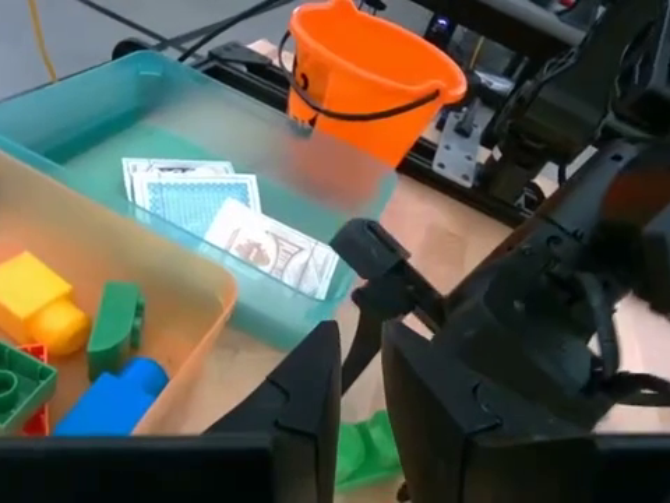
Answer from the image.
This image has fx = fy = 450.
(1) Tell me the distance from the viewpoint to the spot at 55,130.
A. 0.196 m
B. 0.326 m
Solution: B
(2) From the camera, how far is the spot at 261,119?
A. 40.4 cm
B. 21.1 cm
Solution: A
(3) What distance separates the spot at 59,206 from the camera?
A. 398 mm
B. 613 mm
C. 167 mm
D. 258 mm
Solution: D
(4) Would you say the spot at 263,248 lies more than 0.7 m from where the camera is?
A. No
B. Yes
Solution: A
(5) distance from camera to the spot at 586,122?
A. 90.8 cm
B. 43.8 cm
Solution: B
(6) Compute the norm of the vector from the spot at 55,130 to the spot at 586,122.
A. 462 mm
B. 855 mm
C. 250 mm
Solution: A
